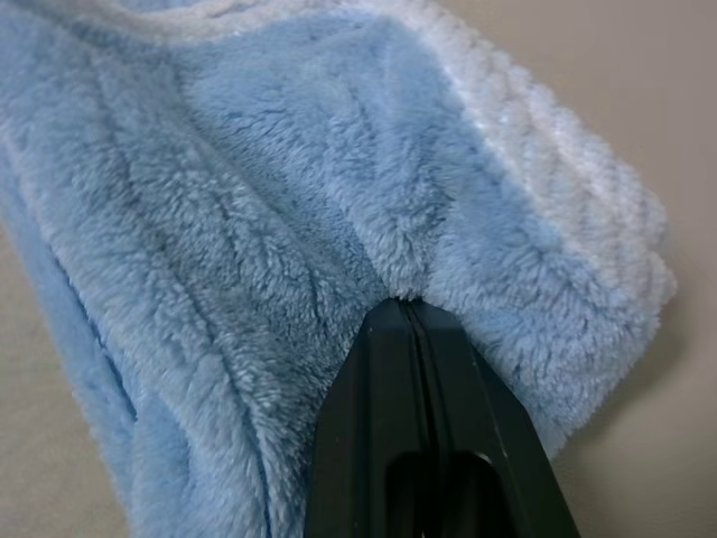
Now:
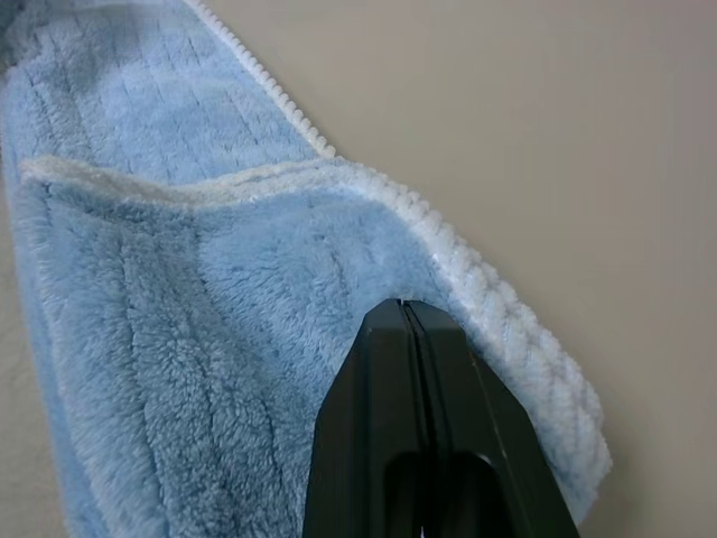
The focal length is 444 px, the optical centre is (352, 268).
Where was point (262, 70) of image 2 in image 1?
out of view
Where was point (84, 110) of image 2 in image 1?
out of view
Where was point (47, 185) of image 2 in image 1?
out of view
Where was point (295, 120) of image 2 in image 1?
out of view
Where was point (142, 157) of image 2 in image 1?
out of view
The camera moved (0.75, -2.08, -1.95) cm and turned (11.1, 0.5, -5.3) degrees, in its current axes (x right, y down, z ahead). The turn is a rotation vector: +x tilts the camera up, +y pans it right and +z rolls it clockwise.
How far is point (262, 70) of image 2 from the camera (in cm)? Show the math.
In image 1: out of view, so can't triangulate
Depth ≈ 17.1 cm
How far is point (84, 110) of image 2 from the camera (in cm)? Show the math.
In image 1: out of view, so can't triangulate
Depth ≈ 15.2 cm
